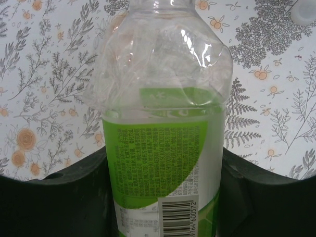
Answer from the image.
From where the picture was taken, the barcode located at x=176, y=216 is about 8.6cm away.
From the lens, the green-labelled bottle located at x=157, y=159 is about 7.8cm away.
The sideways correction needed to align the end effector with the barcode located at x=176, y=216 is 0.5cm to the right.
